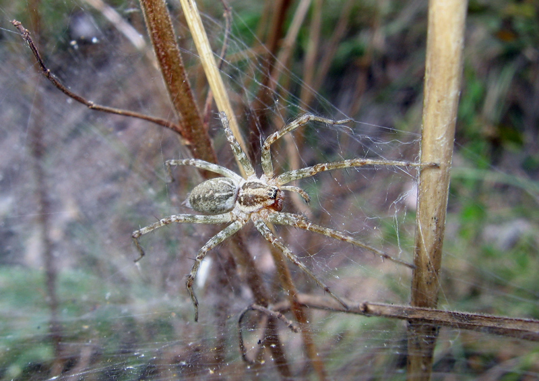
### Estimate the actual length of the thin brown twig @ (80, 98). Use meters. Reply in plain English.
Somewhere around 0.024 metres.

